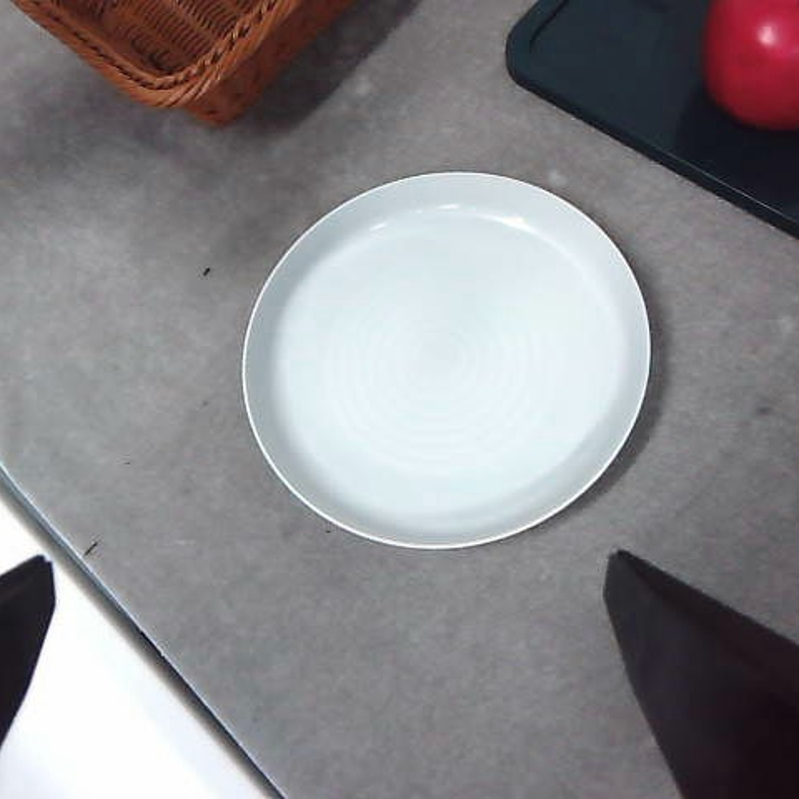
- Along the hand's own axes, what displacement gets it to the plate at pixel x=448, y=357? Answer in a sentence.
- It's 2.2 inches right, 1.6 inches down and 9.3 inches forward in the gripper's frame.
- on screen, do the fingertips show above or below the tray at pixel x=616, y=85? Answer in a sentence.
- The fingertips appear below the tray at pixel x=616, y=85 in the frame.
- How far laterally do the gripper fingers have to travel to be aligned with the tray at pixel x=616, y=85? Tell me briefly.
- Maybe 5.7 inches right.
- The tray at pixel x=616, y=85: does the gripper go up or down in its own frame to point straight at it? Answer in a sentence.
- For pointing at the tray at pixel x=616, y=85, the required vertical shift in the gripper frame is up.
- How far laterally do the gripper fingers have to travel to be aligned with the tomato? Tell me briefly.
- Maybe 7.2 inches right.
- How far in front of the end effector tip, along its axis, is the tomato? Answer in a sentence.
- That'd be 9.0 inches.
